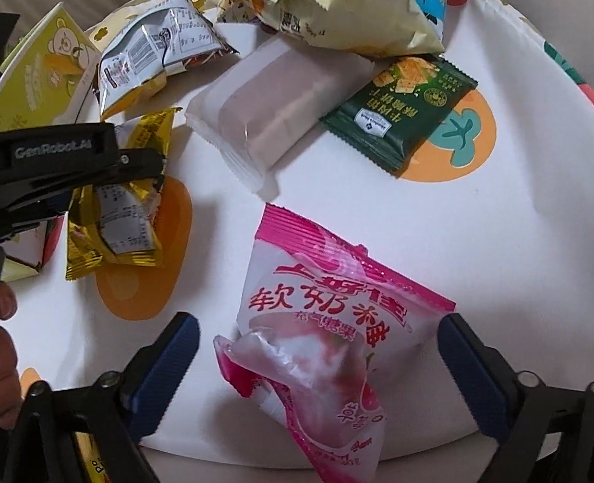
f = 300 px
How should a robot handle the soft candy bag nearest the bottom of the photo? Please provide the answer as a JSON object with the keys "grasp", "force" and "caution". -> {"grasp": "Close the jaws evenly on both sides of the bag's filled middle", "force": "gentle", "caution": "Avoid squeezing hard enough to crush the contents or burst the wrapper"}
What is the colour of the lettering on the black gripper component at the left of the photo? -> White or light grey
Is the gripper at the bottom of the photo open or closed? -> Open
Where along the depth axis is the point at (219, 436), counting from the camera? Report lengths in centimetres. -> 12.1 cm
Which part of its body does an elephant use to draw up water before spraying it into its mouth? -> Its trunk
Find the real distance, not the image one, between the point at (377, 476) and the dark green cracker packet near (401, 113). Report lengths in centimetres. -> 17.3 cm
